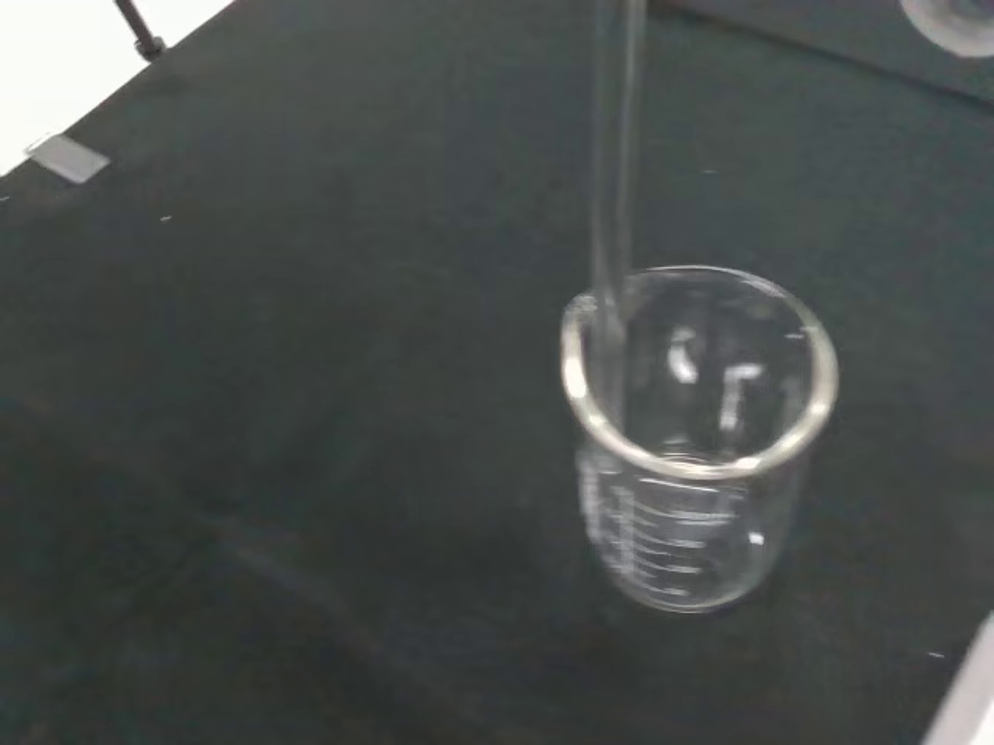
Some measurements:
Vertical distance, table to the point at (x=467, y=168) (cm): 0.0
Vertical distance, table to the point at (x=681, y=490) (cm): 8.3
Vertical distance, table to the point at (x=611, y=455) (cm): 8.9
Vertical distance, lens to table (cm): 29.8
